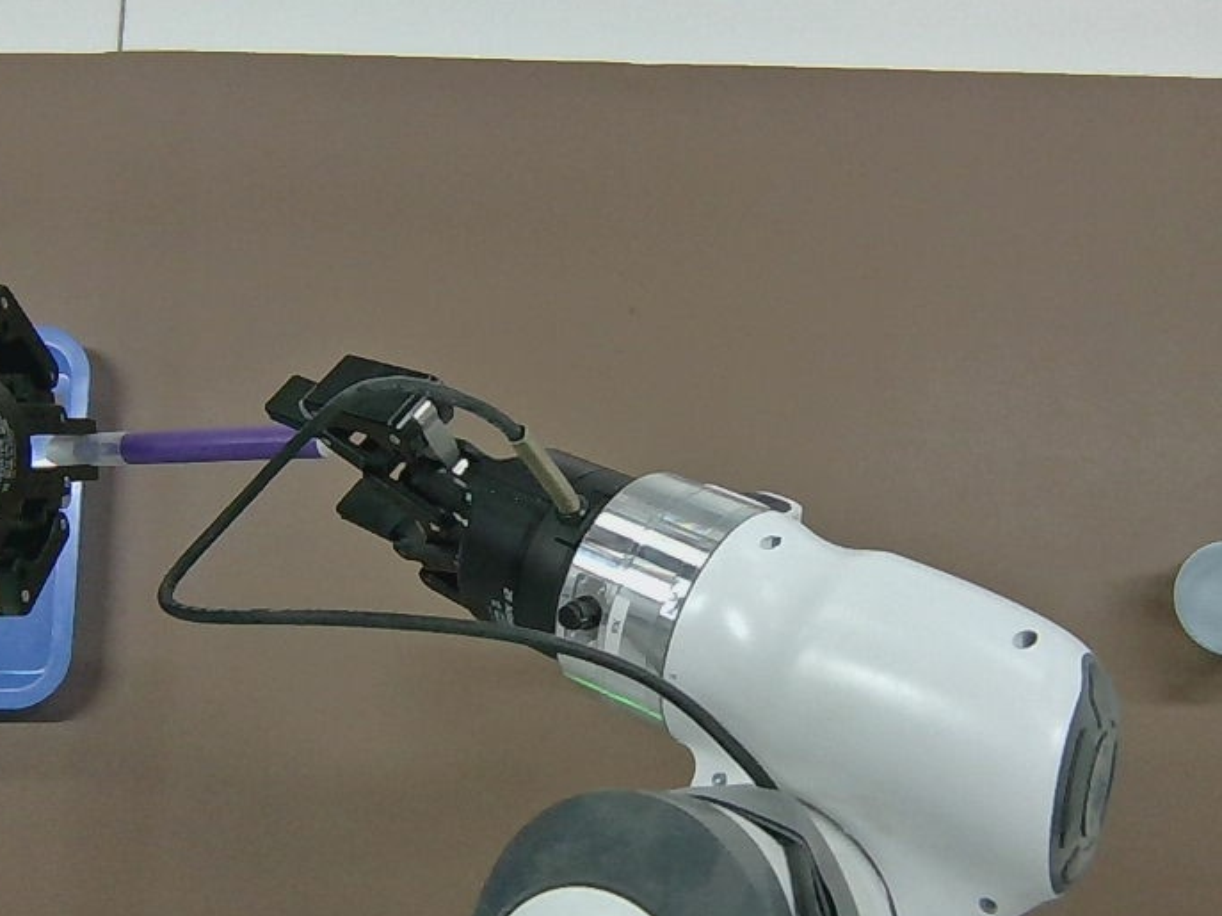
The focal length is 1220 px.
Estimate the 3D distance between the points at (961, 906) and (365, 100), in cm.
77.3
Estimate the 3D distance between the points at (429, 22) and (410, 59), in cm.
3.4
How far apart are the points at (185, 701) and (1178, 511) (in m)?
0.73
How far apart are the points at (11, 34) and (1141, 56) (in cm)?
86.7
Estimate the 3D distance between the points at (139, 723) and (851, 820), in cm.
62.7
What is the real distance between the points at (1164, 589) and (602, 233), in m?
0.49
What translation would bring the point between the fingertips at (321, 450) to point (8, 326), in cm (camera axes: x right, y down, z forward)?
-10.9, -4.5, -6.5
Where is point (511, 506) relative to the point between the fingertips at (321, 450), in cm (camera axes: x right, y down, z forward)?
9.6, 2.7, -10.2
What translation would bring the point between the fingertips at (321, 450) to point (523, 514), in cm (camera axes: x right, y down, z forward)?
10.1, 3.1, -10.5
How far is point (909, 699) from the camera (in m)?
0.36
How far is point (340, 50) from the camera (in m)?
0.93
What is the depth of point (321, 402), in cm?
47.1
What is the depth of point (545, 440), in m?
0.89
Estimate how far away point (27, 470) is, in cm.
44.2
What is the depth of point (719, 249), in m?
0.92
